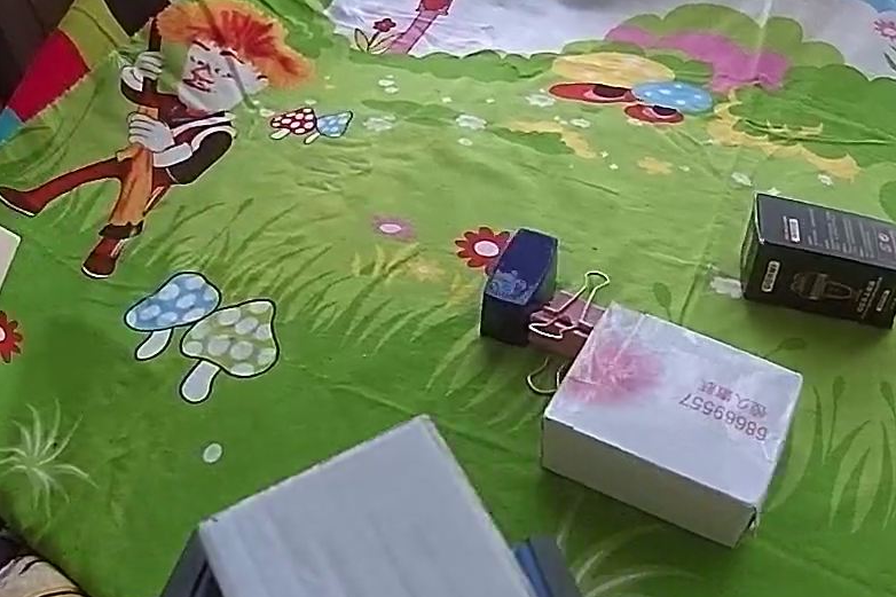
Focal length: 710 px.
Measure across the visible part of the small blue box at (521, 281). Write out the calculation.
Real span: about 5.5 cm
Edges: (502, 342), (537, 231)
Apparent span = sqrt((537 - 502)^2 + (342 - 231)^2) = 116 px
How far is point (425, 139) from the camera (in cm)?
43.7
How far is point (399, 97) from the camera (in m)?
0.481
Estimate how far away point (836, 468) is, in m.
0.248
